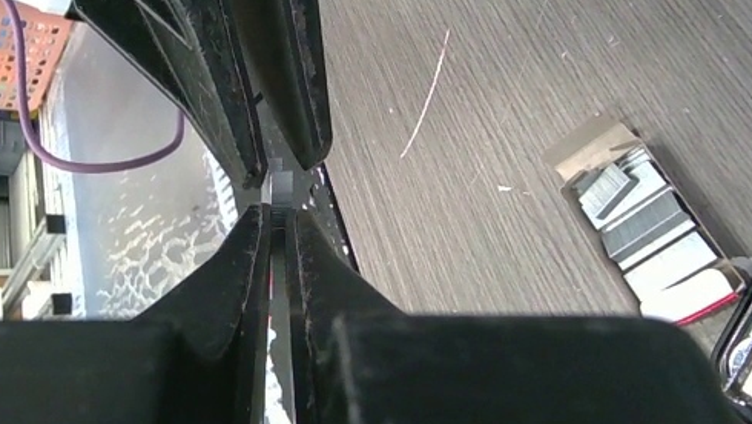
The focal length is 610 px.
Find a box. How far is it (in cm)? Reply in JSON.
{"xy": [672, 291], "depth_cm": 23.4}
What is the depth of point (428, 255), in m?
0.340
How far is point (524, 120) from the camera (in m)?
0.301
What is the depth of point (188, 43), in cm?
13.9
